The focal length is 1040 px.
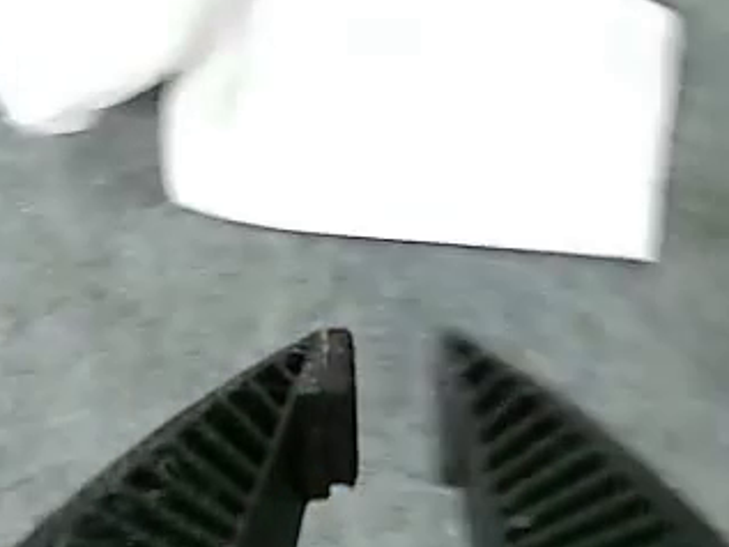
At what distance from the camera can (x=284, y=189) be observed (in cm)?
24.0

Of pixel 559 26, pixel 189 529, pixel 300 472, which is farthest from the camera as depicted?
pixel 559 26

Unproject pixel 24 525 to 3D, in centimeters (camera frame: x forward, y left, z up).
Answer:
(25.2, 7.9, -5.8)

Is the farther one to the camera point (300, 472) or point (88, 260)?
point (88, 260)

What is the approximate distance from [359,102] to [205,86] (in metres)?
0.036

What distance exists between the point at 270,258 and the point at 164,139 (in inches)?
1.46

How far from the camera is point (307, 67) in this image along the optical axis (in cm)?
23.8

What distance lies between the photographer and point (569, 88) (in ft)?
0.765

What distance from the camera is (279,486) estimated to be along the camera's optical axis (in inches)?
4.33

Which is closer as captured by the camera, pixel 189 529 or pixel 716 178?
pixel 189 529

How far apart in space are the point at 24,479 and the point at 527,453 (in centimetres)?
17.8

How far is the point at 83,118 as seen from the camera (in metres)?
0.243

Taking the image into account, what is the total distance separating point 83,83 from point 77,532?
0.161 metres

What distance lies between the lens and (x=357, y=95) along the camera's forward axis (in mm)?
237

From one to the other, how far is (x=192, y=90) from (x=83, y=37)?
0.089 ft

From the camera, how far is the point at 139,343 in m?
0.246

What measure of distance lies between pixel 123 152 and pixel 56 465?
0.245 feet

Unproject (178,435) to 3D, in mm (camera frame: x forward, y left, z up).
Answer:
(110, 19, -17)

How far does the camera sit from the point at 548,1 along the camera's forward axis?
231mm

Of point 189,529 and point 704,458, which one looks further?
point 704,458

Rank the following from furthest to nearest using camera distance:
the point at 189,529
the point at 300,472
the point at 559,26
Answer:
the point at 559,26 > the point at 300,472 > the point at 189,529

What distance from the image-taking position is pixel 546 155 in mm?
235

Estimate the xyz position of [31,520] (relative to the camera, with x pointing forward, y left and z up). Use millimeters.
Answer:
(252, 78, -57)
